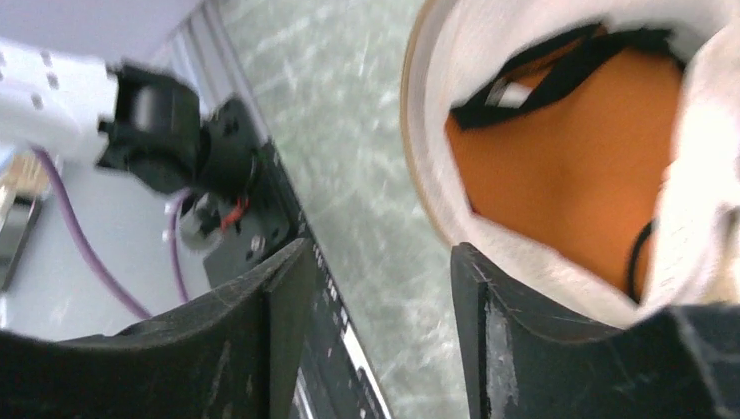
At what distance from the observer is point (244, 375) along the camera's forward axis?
0.086 metres

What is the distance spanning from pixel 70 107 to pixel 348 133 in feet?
0.688

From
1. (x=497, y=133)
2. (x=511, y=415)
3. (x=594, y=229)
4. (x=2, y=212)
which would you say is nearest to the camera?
(x=511, y=415)

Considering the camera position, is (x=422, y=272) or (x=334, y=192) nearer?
(x=422, y=272)

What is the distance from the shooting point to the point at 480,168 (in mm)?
238

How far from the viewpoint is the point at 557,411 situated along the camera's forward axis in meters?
0.055

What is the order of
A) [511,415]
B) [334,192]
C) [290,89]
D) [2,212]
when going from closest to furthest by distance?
[511,415], [334,192], [290,89], [2,212]

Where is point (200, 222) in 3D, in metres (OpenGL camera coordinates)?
(-0.176, -0.013, -0.465)

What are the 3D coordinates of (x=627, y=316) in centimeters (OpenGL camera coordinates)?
(10.8, -4.5, -17.5)

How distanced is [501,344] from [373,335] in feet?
0.909

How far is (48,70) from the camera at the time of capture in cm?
30.2

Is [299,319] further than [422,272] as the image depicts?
No

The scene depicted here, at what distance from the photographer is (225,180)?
0.414 metres

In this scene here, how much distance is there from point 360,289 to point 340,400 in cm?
8.5

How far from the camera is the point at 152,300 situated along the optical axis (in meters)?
0.482

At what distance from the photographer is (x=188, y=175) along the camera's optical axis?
0.374m

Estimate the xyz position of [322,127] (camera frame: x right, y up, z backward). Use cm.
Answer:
(-4.6, 8.0, -42.5)

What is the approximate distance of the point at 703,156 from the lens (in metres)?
0.164

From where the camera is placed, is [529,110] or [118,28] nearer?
[529,110]

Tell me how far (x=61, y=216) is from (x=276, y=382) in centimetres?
68.4

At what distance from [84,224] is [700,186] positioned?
2.218 feet

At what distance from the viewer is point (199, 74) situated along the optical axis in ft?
1.818

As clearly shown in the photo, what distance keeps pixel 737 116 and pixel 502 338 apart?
160 millimetres
